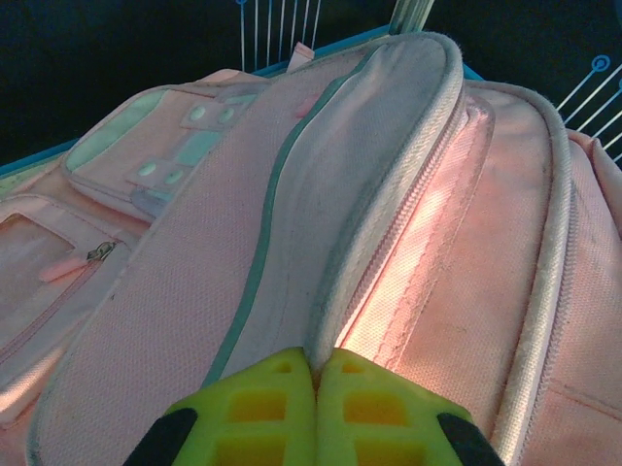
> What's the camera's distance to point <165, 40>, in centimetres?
37.1
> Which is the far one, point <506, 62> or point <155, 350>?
point <506, 62>
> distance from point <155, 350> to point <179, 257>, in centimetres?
4.4
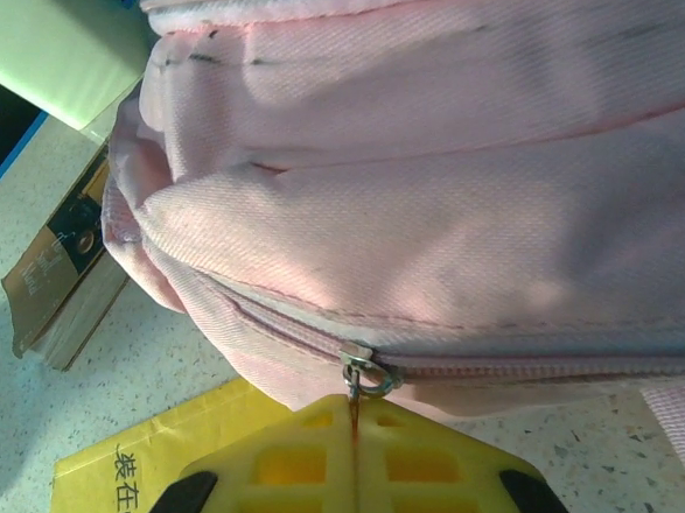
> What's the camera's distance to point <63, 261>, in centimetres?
34.7
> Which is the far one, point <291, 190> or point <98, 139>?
point <98, 139>
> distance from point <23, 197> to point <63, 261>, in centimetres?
21.2
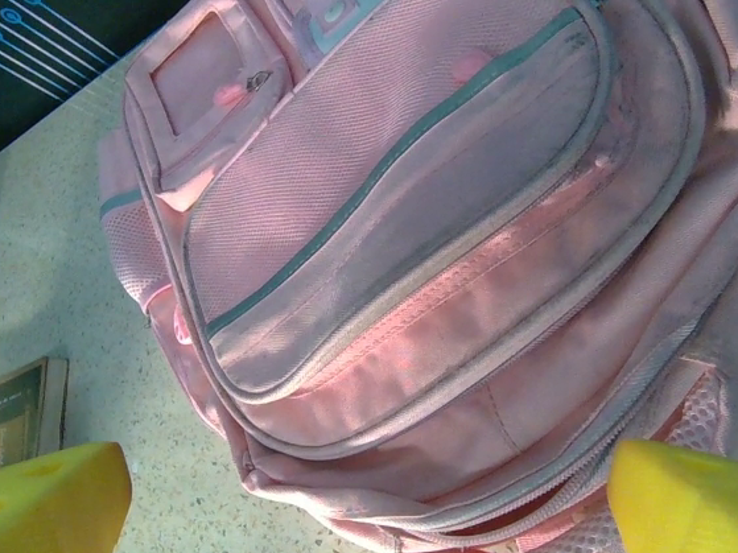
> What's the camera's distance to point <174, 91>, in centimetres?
36.4
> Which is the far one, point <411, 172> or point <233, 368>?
point <233, 368>
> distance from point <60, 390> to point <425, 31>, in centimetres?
41.2
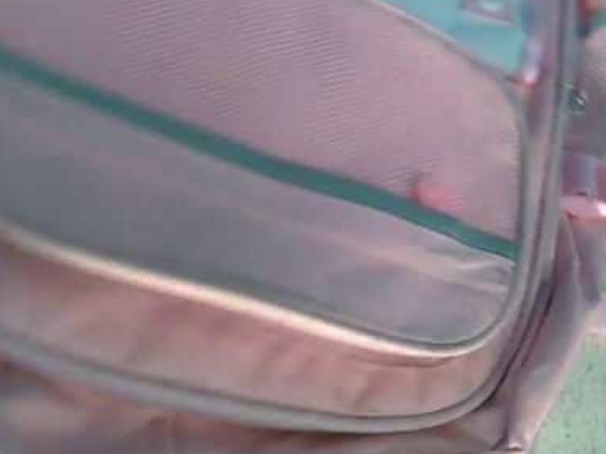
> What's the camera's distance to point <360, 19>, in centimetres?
26.2
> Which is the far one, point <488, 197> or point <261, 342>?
point <488, 197>
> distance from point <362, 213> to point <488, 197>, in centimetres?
6.2
